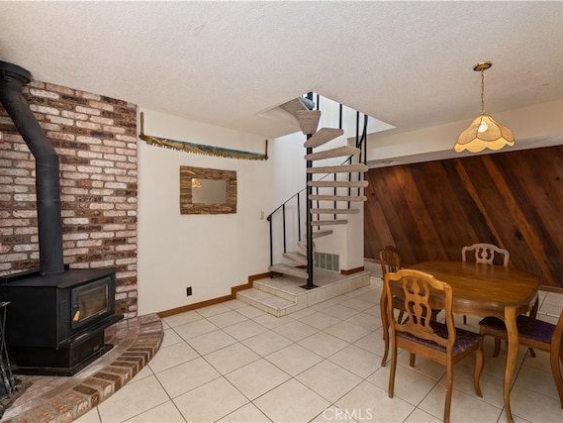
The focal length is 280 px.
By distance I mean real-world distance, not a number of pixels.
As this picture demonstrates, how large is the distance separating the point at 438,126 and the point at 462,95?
3.61 feet

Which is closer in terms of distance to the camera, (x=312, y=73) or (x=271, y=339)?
(x=312, y=73)

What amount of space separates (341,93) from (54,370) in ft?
11.4

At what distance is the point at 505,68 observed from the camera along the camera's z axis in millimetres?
2335

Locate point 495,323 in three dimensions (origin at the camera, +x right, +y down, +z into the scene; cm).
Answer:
(175, 92, 221)

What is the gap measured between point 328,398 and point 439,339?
91 centimetres

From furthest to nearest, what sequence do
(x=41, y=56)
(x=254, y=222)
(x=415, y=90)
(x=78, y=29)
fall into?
(x=254, y=222) > (x=415, y=90) > (x=41, y=56) > (x=78, y=29)

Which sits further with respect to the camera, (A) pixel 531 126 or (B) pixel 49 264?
(A) pixel 531 126

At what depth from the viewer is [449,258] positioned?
536 centimetres

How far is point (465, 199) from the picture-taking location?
4.85 m

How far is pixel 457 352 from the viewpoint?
1838 millimetres

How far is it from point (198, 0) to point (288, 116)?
2.27 m

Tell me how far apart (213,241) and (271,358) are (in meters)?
1.90

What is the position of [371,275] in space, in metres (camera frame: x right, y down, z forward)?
(1.66, 1.18, 5.02)

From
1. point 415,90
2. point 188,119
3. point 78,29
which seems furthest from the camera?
point 188,119

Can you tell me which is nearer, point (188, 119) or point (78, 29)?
point (78, 29)

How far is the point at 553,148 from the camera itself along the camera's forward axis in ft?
12.5

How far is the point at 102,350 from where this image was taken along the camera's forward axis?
8.17 ft

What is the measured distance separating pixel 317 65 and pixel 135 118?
219 cm

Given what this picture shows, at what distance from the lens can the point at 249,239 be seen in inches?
173

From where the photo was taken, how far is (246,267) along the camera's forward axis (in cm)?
438

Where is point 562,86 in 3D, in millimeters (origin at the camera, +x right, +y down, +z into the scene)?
(2788, -1236, 2655)

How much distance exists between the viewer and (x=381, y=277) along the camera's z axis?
482cm
